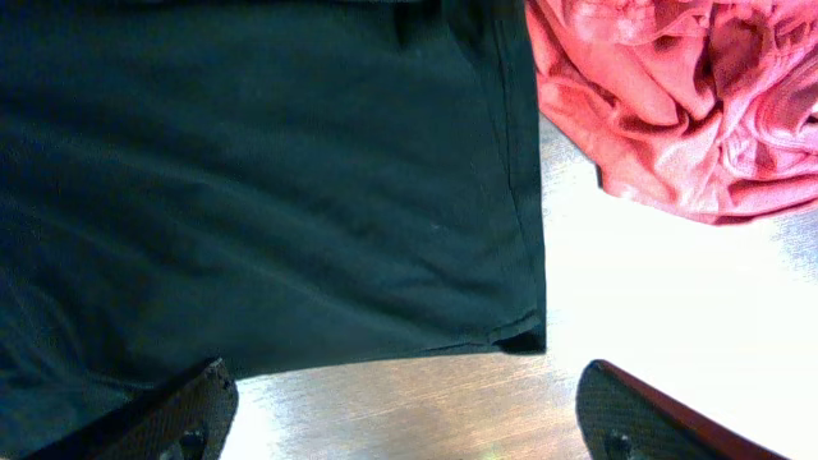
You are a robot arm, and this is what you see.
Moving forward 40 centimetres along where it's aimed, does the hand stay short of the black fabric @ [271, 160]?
No.
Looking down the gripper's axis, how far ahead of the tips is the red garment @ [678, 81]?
6.4 inches.
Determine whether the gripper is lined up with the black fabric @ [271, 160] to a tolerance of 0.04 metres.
No.
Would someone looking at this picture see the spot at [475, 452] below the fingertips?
Yes.
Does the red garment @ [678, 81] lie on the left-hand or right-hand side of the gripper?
Right.
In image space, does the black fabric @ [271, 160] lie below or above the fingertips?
Above.
